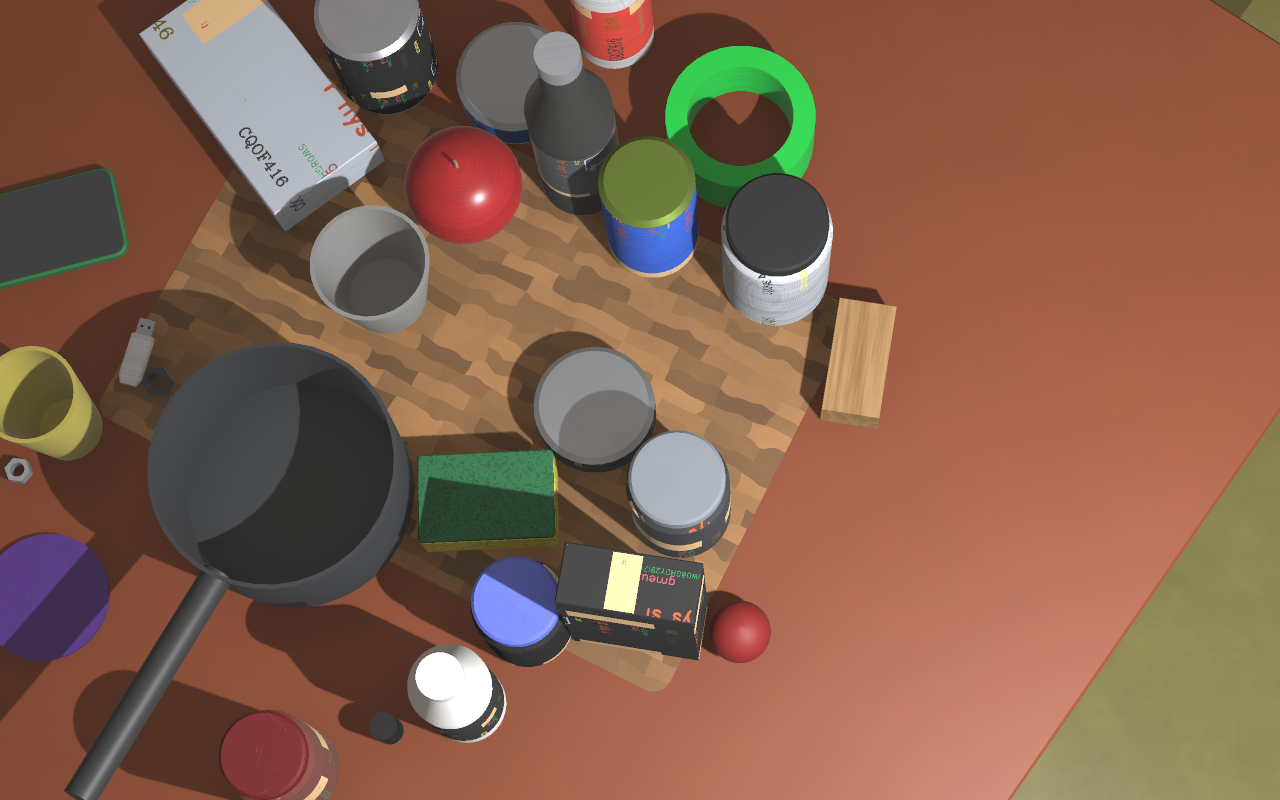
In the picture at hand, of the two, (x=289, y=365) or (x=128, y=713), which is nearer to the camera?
(x=128, y=713)

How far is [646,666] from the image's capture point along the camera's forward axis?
159.4cm

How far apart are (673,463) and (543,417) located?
132 mm

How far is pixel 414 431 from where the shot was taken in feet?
5.39

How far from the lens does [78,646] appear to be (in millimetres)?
1612

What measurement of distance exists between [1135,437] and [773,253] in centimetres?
30.1

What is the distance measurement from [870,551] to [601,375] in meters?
0.23

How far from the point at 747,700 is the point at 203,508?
408mm

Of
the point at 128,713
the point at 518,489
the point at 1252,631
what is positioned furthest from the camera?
the point at 1252,631

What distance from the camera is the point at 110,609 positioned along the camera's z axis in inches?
63.84

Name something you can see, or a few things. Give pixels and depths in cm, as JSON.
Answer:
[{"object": "can", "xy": [499, 79], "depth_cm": 166.8}, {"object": "cup", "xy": [372, 268], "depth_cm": 167.0}]

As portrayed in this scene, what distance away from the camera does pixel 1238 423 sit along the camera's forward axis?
1617 mm

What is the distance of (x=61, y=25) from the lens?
1733mm

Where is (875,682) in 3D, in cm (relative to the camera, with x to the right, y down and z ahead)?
(16.2, 19.5, 158.4)

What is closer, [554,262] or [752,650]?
[752,650]

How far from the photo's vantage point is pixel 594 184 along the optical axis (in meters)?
1.62

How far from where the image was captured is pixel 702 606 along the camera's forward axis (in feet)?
4.99

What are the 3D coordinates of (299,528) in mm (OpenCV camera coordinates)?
(-241, 91, 1625)
